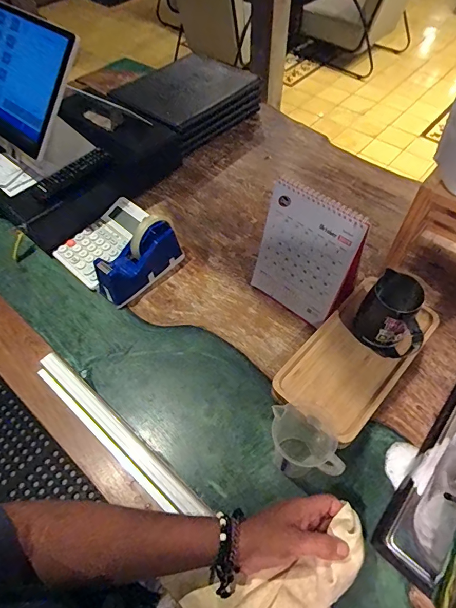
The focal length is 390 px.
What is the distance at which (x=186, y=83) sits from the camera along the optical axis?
1.04 metres

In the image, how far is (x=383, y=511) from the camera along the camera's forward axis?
20.00 inches

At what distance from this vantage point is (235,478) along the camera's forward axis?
0.54 m

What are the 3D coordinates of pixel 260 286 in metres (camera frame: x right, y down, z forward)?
(0.059, -0.032, 0.709)

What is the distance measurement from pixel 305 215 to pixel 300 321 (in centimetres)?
19.3

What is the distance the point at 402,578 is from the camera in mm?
467

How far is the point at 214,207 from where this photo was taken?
0.85 m

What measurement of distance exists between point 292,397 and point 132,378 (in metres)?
0.26

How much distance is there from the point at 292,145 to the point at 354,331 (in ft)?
1.93

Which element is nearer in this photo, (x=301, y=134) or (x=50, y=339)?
(x=50, y=339)

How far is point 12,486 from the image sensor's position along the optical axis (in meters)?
0.40

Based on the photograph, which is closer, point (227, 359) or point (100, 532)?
point (100, 532)

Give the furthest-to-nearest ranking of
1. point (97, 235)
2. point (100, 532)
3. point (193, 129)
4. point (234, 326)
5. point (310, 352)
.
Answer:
point (193, 129), point (97, 235), point (234, 326), point (310, 352), point (100, 532)

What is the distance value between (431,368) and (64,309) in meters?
0.64

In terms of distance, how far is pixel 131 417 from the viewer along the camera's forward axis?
0.60 meters

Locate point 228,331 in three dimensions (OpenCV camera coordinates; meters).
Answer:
(0.000, 0.048, 0.675)

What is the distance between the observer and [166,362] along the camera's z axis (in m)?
0.64

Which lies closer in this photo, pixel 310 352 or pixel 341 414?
pixel 341 414

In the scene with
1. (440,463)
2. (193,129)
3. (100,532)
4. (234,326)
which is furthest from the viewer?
(193,129)

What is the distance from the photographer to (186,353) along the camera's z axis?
0.65 metres

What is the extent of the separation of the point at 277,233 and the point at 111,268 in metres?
0.29

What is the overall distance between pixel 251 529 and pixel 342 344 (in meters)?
0.30

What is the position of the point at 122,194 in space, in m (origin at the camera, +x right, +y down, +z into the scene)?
(-0.226, -0.236, 0.841)
